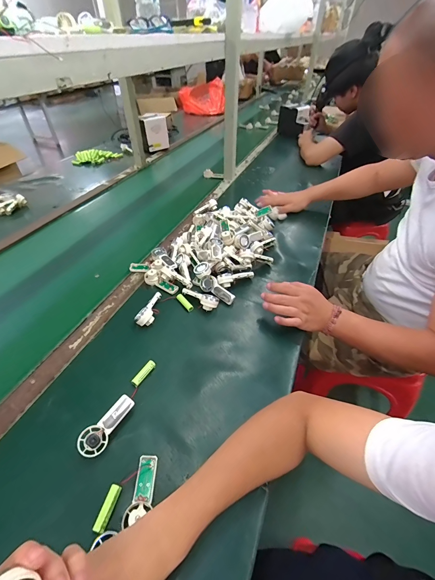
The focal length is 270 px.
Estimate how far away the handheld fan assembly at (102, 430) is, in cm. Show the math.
Opposite edges: (79, 454), (133, 400)
True size ≈ 11.7 cm
Size in pixels = √((133 − 79)² + (454 − 400)²) = 76 px
Distance from the camera = focal length × true size ÷ size in pixels = 270 × 11.7 ÷ 76 = 41.6 cm
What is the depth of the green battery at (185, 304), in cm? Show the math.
Opposite edges: (177, 294), (192, 310)
True size ≈ 4.9 cm
Size in pixels = √((192 − 177)² + (310 − 294)²) = 22 px
Distance from the camera = focal length × true size ÷ size in pixels = 270 × 4.9 ÷ 22 = 60.1 cm
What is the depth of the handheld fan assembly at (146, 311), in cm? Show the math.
Opposite edges: (161, 295), (136, 324)
True size ≈ 8.4 cm
Size in pixels = √((161 − 136)² + (324 − 295)²) = 38 px
Distance from the camera = focal length × true size ÷ size in pixels = 270 × 8.4 ÷ 38 = 59.7 cm
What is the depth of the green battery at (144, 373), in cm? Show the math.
Opposite edges: (154, 361), (133, 385)
True size ≈ 5.8 cm
Size in pixels = √((154 − 133)² + (385 − 361)²) = 32 px
Distance from the camera = focal length × true size ÷ size in pixels = 270 × 5.8 ÷ 32 = 48.9 cm
